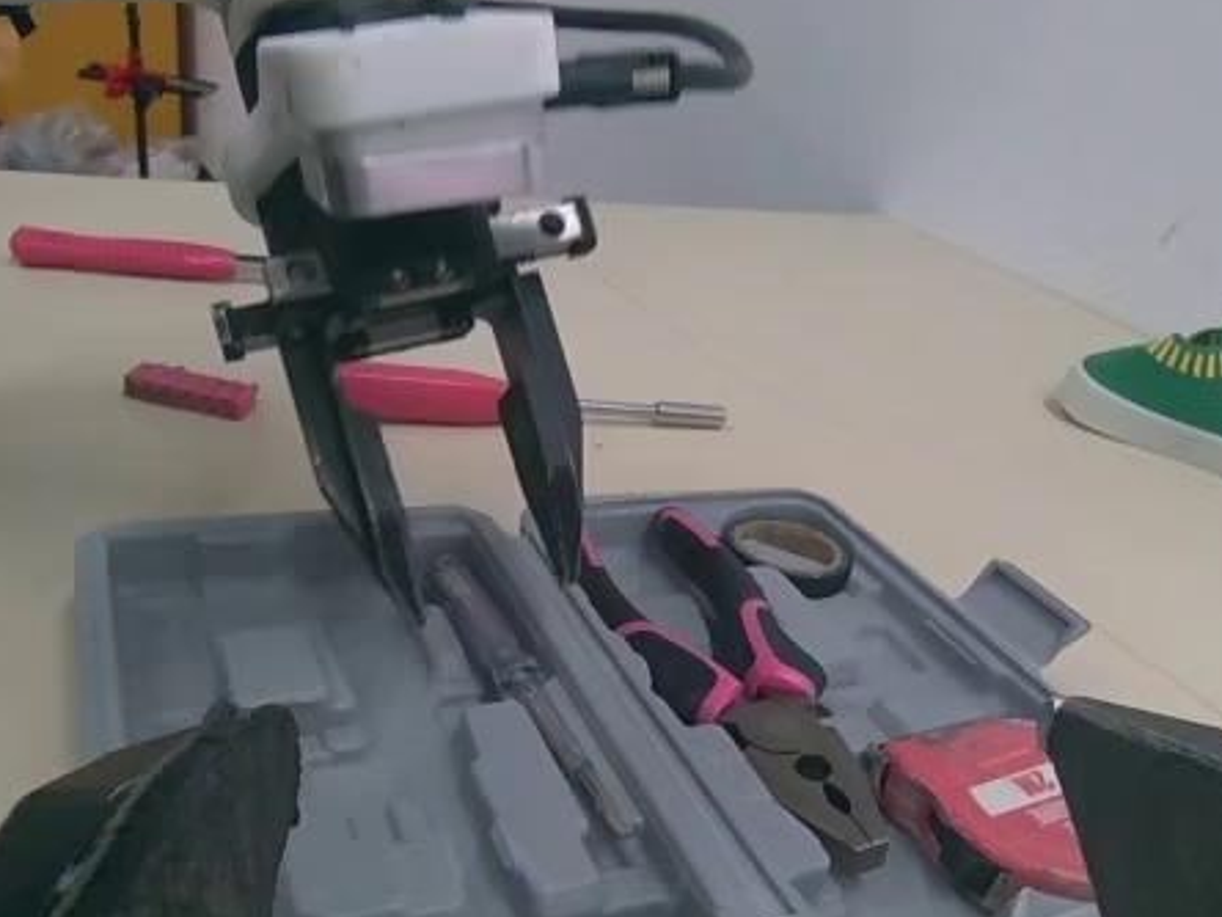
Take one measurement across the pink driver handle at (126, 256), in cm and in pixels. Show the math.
True span ≈ 10.3 cm
Edge pixels: (11, 244), (235, 268)
Span in pixels = √((235 - 11)² + (268 - 244)²) = 225 px
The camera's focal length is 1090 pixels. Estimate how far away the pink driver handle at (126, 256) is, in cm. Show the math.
Depth = focal length · true span / span in pixels = 1090 · 10.3 / 225 = 49.9 cm
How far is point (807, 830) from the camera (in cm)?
24.3
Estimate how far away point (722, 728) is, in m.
0.27
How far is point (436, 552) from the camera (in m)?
0.32
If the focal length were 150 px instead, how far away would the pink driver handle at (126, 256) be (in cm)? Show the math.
Depth = focal length · true span / span in pixels = 150 · 10.3 / 225 = 6.9 cm
